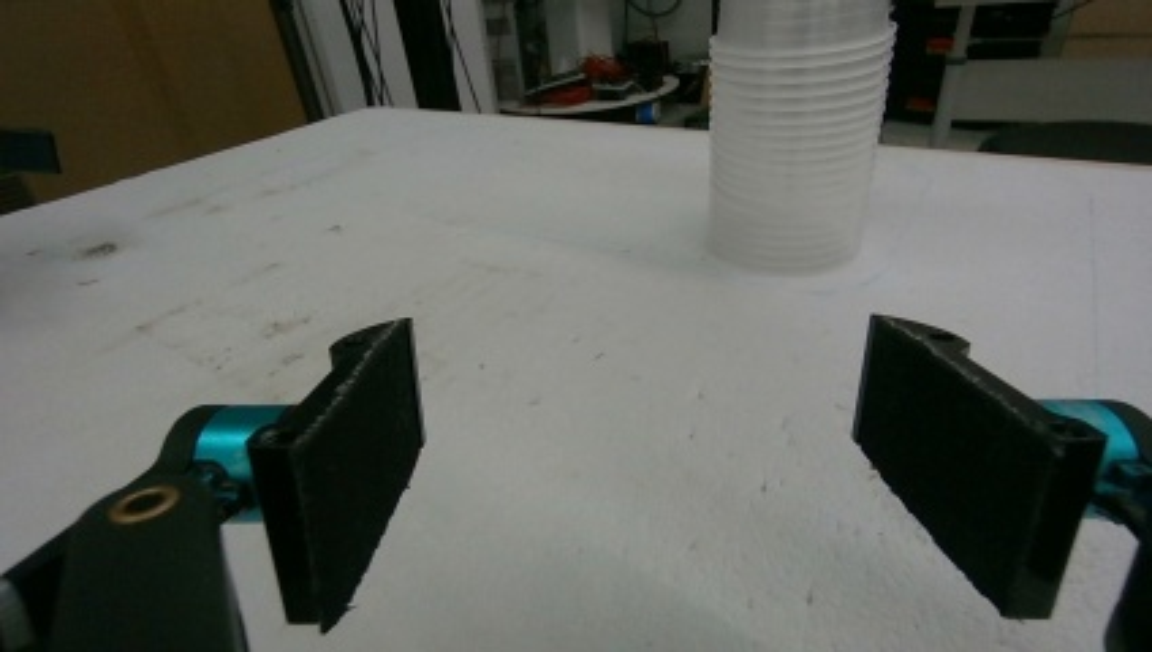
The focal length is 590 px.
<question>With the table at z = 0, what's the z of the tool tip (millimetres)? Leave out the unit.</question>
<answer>62</answer>
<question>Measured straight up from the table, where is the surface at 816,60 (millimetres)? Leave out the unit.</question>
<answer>86</answer>
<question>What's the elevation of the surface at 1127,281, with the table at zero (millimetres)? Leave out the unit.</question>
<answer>0</answer>
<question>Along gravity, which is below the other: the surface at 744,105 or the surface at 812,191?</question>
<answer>surface at 812,191</answer>
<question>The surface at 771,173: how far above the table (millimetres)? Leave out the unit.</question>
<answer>44</answer>
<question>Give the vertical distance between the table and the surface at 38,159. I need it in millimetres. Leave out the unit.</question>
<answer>61</answer>
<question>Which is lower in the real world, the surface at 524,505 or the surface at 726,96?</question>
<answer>surface at 524,505</answer>
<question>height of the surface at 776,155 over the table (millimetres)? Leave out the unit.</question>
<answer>52</answer>
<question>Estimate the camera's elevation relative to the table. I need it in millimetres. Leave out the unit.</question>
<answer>128</answer>
